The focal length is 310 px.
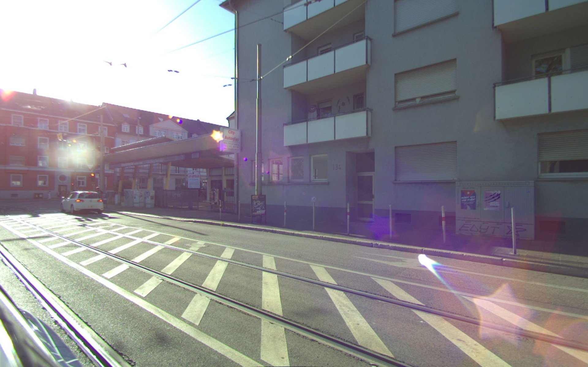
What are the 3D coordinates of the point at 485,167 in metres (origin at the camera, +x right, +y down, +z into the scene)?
(6.30, -0.46, 9.84)

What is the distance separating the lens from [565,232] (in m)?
8.58

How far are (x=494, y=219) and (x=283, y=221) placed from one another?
27.4ft

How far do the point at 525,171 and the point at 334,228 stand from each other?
6.20 m

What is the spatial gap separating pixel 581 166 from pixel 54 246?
1454cm

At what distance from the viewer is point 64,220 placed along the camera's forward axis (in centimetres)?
1594

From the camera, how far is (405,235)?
9705mm

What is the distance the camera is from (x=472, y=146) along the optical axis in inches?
398

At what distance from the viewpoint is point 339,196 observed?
13419mm

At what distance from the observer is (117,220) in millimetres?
15837

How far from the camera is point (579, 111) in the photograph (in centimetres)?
839

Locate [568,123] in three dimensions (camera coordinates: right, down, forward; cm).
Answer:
(781, -160, 855)

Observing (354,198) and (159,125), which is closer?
(354,198)

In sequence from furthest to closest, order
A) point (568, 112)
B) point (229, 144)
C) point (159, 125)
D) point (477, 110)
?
point (159, 125), point (229, 144), point (477, 110), point (568, 112)

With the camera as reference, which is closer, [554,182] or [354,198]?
[554,182]

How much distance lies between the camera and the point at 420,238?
9.12 meters

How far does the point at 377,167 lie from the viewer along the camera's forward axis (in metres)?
13.2

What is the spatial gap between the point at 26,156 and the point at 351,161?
62.9 metres

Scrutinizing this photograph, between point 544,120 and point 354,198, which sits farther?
point 354,198

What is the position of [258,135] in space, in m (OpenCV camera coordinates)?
(-1.74, -2.55, 16.92)

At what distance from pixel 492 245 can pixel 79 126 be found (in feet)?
233

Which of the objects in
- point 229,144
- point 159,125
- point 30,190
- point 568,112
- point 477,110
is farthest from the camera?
point 159,125

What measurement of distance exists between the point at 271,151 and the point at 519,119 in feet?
34.5
